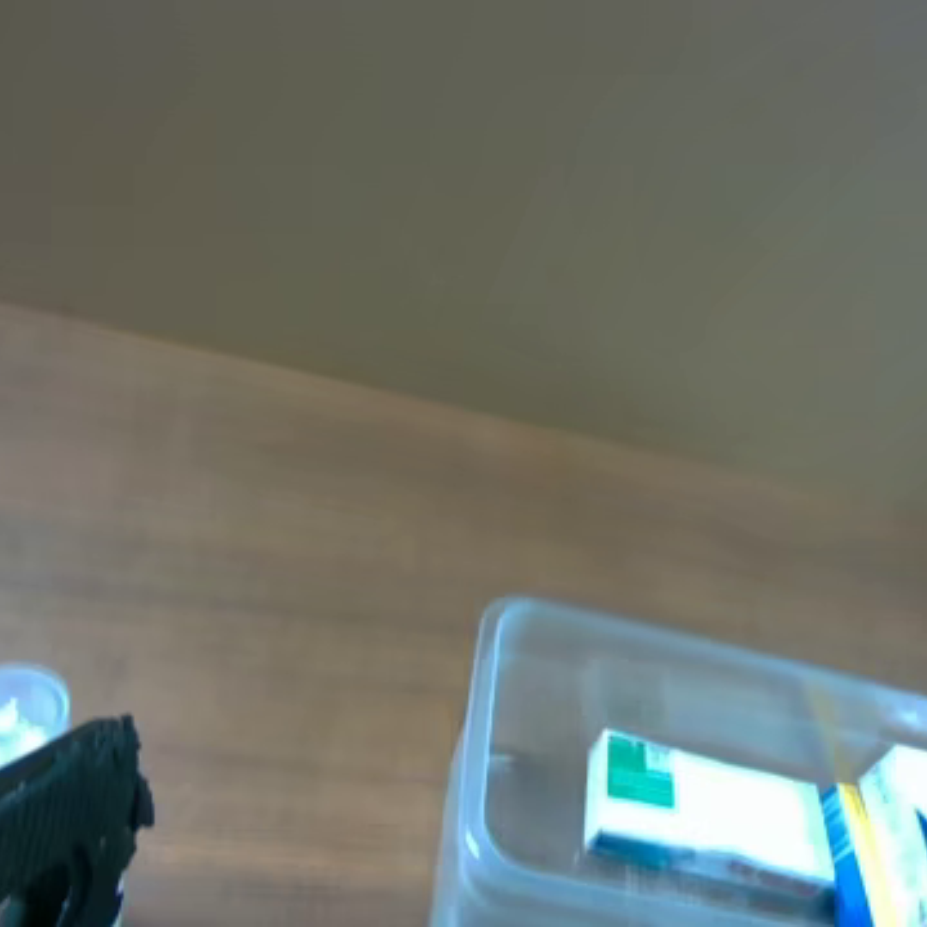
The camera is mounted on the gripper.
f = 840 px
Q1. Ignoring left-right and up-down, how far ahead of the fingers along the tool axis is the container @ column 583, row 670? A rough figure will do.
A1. About 24 cm, forward only.

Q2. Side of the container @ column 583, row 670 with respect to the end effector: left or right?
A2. Should be right.

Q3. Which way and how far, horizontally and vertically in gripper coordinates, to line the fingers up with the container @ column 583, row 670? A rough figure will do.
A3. Move the gripper 2 cm to the right and 19 cm down.

